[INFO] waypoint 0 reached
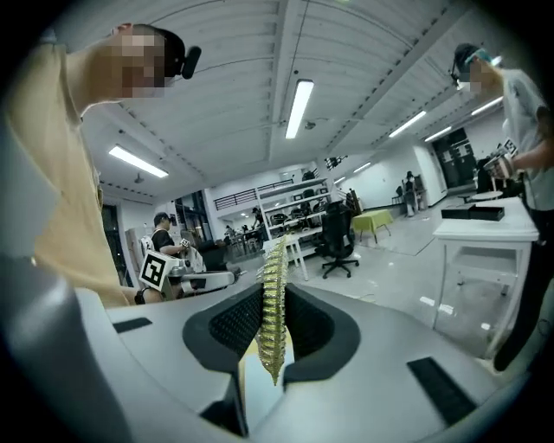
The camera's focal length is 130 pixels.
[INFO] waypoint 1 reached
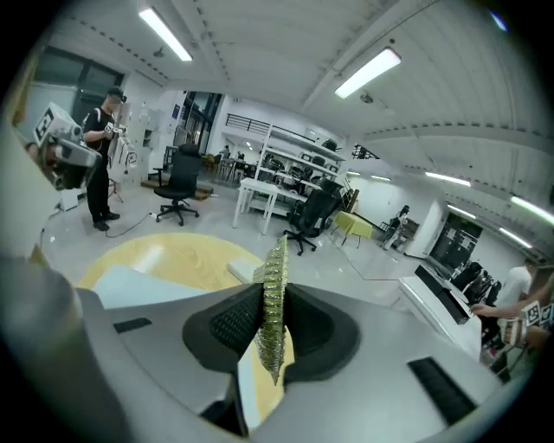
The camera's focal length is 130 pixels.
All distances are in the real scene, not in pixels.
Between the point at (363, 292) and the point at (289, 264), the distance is 1.21 m.
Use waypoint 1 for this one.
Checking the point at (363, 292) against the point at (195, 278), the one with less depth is the point at (195, 278).
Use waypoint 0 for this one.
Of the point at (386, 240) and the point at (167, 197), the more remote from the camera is the point at (167, 197).
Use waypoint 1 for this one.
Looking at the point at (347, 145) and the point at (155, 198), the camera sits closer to the point at (155, 198).
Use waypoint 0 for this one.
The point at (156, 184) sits 2.88 m from the camera.
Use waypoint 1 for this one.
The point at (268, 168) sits 2.83 m from the camera.
